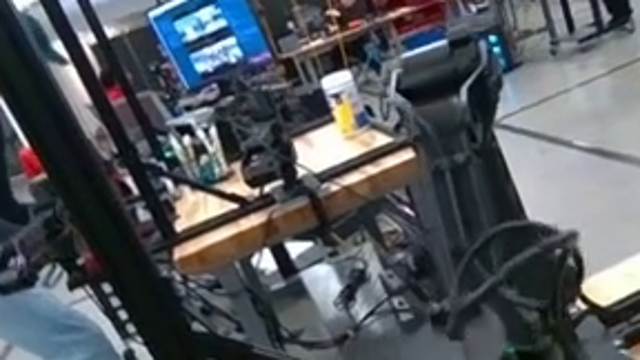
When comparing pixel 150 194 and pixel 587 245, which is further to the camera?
pixel 587 245

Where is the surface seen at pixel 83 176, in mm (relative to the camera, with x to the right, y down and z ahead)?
(-192, 0, 654)

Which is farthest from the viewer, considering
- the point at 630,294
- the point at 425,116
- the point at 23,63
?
the point at 630,294

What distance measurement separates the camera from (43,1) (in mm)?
1958

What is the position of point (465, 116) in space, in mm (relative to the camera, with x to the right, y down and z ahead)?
(107, -46, 524)

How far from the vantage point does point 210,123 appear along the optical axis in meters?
2.74

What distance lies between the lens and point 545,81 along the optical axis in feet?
18.78

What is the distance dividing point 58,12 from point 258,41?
1537 millimetres

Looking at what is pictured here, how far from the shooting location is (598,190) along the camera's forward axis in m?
3.46

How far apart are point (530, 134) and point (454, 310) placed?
15.092ft

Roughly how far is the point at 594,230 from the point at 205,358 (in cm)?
273.0

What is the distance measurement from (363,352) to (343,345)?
4.47 inches

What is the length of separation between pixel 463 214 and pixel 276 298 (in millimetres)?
2971

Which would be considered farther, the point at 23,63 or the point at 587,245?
the point at 587,245

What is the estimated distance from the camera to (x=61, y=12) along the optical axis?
1971 millimetres

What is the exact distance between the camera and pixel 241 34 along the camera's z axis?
11.262 ft

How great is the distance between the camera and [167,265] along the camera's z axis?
6.484ft

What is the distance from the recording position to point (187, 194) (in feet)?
8.43

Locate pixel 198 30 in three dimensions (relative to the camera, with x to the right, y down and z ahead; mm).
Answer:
(-519, -667, 3500)

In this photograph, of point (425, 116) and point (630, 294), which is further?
point (630, 294)

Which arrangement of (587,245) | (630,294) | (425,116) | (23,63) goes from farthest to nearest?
(587,245) → (630,294) → (23,63) → (425,116)

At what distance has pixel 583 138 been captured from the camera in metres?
4.30

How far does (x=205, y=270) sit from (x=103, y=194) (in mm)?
1332
